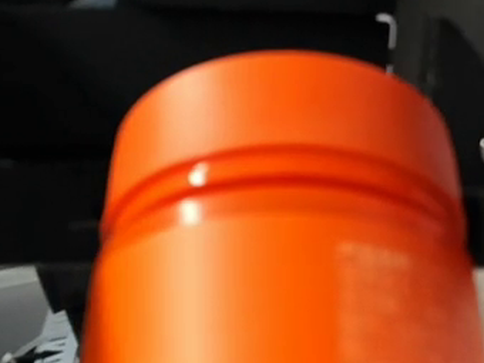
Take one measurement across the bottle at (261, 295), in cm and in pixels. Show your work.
Actual size ≈ 4.5 cm
Endpoints: (91, 295), (474, 295)
Size in pixels = 474 − 91 = 383 px
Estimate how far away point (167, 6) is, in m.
0.124
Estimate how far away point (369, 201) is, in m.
0.078
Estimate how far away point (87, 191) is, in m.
0.126
